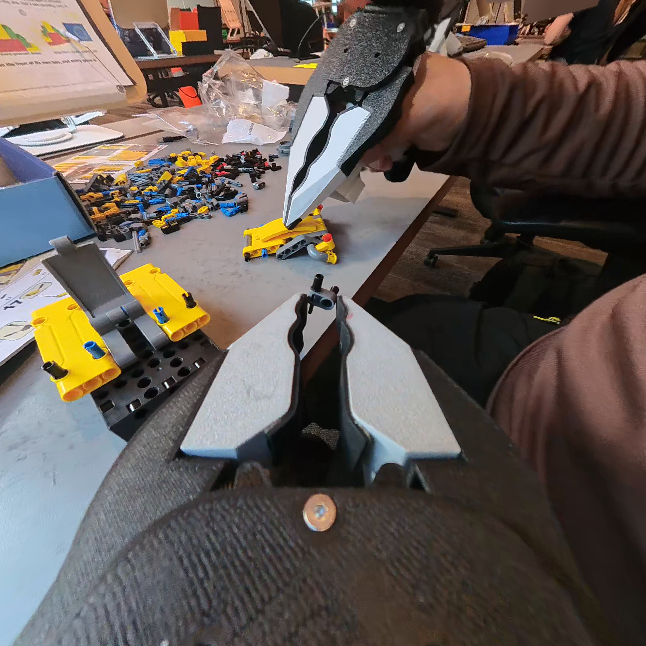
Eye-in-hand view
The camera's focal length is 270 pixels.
the depth at the point at (506, 623)?
Depth: 38 millimetres.
Which of the two, the point at (413, 193) or the point at (339, 115), is further from the camera?
The point at (413, 193) is more distant.
Of the two, the point at (329, 642) and the point at (562, 229), which one is farther back?
The farther one is the point at (562, 229).
How far off is the point at (625, 108) from whoever took this picture?
212 millimetres, roughly.
Estimate the true distance between the point at (625, 108) and the point at (413, 193).
approx 179 millimetres
